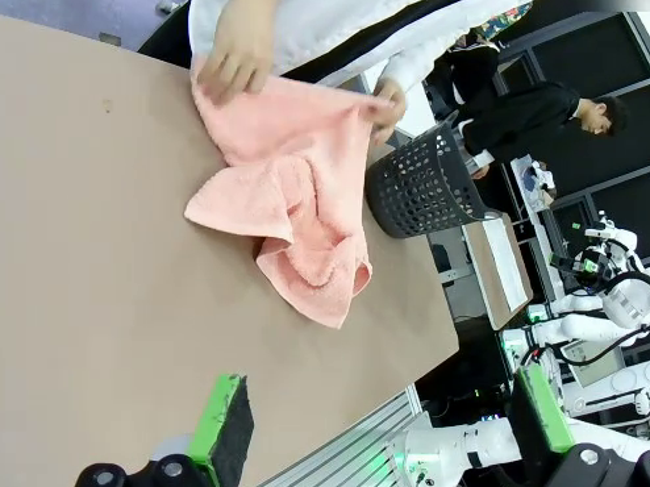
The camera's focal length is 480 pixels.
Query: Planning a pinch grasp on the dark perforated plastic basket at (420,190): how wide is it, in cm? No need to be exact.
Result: 23 cm.
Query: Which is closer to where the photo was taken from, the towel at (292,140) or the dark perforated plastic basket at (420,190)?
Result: The towel.
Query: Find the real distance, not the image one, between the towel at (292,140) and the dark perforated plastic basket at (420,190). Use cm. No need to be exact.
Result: 35 cm.
